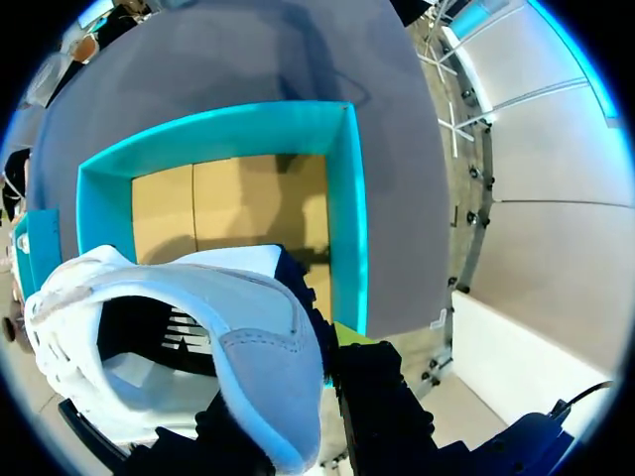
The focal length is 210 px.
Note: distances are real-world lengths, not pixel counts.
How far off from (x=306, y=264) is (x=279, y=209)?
0.09m

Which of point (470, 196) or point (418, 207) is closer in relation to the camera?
point (418, 207)

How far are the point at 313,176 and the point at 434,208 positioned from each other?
0.23 meters

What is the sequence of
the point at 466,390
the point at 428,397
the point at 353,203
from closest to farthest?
the point at 353,203 < the point at 466,390 < the point at 428,397

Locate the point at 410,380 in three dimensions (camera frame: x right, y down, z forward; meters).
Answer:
(0.764, 1.112, 1.304)

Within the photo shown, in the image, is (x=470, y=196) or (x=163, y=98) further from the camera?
(x=470, y=196)

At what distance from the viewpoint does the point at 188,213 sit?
0.29m

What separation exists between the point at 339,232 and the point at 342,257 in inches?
1.18

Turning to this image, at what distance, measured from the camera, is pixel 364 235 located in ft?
0.60

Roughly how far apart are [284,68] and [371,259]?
37.3 cm

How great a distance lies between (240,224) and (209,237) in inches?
2.18

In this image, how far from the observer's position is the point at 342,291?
25.7cm

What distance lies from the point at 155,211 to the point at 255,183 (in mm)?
189

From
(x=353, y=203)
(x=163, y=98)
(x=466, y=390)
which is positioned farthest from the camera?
(x=466, y=390)

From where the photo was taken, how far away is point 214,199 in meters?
0.29

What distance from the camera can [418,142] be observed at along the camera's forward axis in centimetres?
31.8

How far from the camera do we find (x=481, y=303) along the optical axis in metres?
0.86

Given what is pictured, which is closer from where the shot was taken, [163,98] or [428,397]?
[163,98]

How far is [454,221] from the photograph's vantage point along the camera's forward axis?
3.884 feet

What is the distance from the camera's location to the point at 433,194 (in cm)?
33.2

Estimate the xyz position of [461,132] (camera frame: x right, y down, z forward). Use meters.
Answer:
(1.073, -0.812, 1.104)

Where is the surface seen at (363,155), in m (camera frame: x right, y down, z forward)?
(0.077, -0.141, 0.311)

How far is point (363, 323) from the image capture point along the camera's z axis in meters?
0.20
